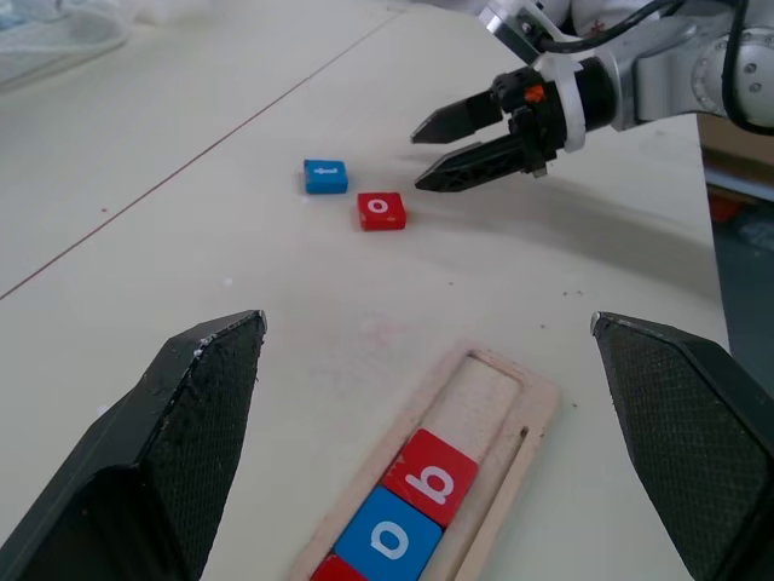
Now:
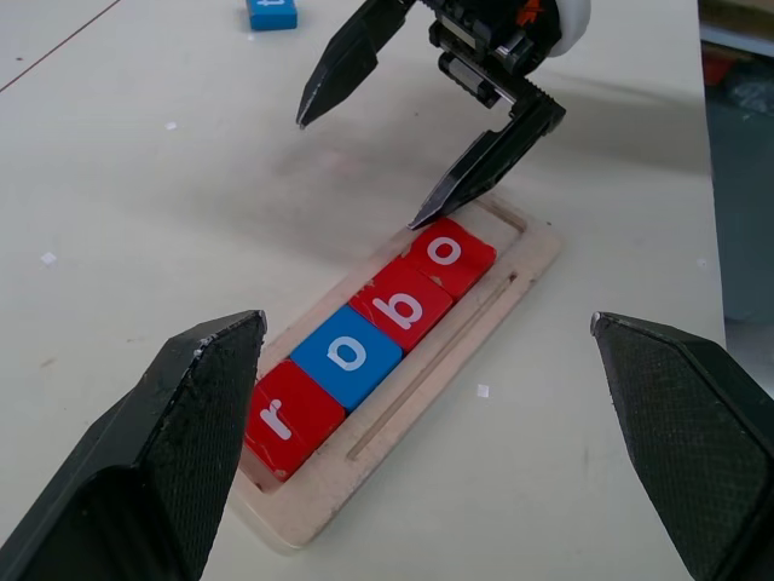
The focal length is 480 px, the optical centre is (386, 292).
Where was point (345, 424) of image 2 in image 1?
out of view
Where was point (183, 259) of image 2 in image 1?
hidden
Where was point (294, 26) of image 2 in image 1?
[344, 191]
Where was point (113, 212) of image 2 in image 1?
hidden
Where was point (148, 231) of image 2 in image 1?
hidden
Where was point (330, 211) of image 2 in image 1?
[368, 378]
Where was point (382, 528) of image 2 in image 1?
out of view
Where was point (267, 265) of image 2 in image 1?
[306, 431]
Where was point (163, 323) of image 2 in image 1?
hidden
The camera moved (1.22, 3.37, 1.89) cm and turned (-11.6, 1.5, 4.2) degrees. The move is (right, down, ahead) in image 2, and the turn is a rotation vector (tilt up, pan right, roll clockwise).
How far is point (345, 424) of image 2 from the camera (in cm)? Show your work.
Match in image 1: out of view, so can't triangulate
Depth by eye ≈ 16.8 cm
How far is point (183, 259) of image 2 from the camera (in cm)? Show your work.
Match in image 1: hidden, so can't triangulate
Depth by eye ≈ 20.7 cm
